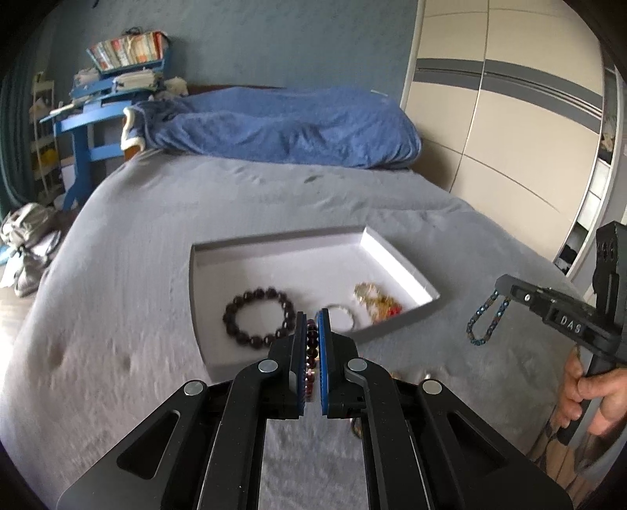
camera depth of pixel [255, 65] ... 1253 millimeters
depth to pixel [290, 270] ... 342 millimeters
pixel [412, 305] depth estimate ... 319 millimeters
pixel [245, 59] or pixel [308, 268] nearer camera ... Pixel [308, 268]
